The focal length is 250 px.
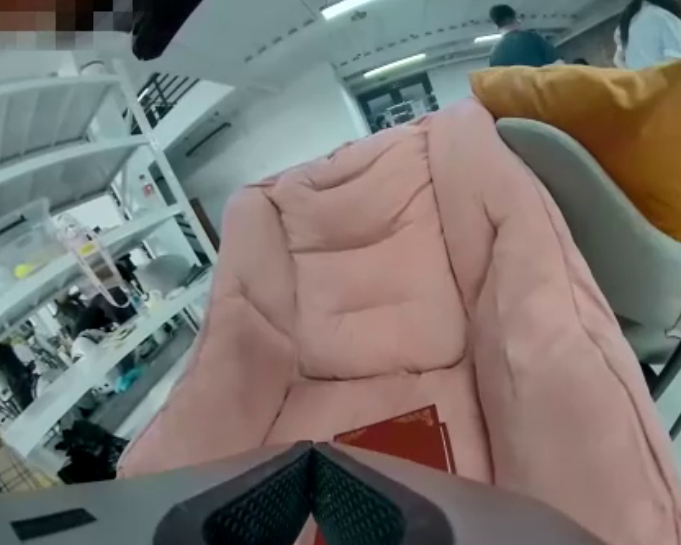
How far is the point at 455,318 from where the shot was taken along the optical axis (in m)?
0.417

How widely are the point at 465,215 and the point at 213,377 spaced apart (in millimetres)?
495

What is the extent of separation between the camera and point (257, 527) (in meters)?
0.055

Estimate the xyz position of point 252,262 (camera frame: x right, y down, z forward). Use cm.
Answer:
(-19.3, -2.5, 53.2)

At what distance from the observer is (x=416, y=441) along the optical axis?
0.857ft

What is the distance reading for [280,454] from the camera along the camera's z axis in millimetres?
84

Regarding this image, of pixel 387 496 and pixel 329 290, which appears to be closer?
pixel 387 496

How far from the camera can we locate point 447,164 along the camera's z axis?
0.435m

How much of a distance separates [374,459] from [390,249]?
0.451 metres

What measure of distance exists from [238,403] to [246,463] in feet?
1.084

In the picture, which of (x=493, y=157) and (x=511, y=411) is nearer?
(x=511, y=411)

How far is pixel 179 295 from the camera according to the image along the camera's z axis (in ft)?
3.562

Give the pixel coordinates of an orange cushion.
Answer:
(593,120)

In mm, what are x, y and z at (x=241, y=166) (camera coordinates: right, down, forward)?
(-1957, -2227, 4752)

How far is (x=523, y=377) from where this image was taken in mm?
198

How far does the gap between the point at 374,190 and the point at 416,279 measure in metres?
0.196

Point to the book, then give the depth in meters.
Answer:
(406,436), 0.275 meters

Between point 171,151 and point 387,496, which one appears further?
point 171,151

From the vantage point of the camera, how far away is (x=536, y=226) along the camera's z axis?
274 mm
